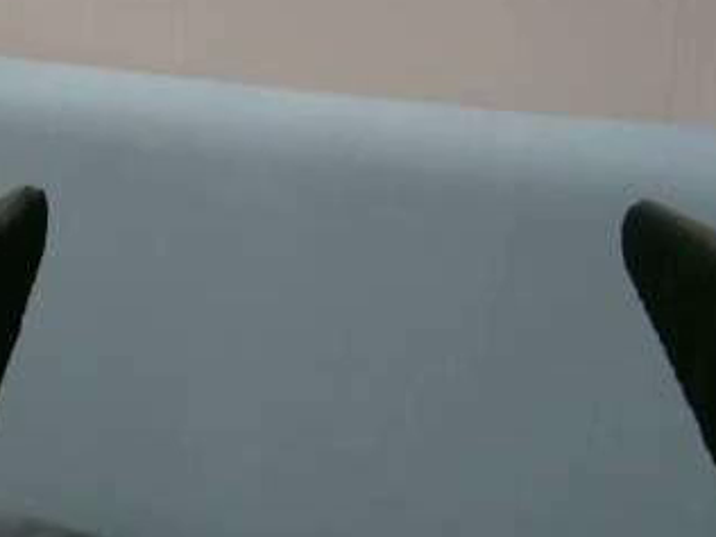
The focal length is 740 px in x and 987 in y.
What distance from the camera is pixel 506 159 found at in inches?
22.15

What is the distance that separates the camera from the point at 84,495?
2.442 ft

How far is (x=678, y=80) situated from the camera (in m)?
0.693

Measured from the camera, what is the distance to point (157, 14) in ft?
2.415

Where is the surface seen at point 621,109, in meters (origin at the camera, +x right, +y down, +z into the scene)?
(0.243, -0.111, 0.710)

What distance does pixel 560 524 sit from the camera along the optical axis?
2.274ft

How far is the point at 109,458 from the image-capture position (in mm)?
730

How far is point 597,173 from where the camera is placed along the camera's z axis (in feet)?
1.963

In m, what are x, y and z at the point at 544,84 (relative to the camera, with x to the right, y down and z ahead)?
(0.173, -0.130, 0.707)

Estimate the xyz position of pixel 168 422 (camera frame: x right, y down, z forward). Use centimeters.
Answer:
(-18.8, 11.4, 71.4)

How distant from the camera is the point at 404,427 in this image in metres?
0.688

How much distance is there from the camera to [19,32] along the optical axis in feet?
2.485
